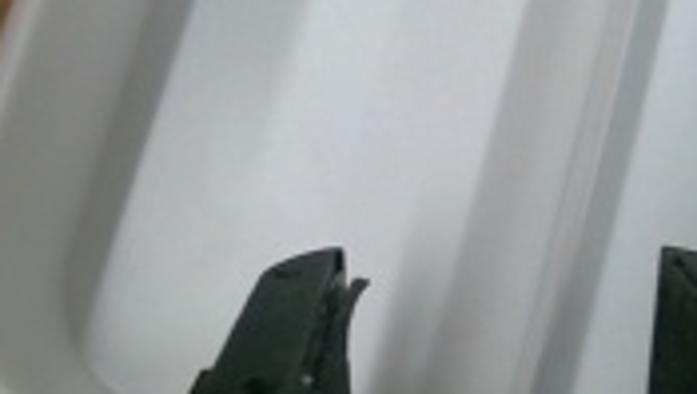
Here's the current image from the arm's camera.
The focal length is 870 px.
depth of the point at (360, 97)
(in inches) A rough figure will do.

about 6 in

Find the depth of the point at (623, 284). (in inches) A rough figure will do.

about 5 in

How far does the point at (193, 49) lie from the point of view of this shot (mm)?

about 149 mm

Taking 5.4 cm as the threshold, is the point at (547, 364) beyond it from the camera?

yep

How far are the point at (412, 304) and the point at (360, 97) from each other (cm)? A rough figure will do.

about 4 cm

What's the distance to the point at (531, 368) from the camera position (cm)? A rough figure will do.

about 13 cm

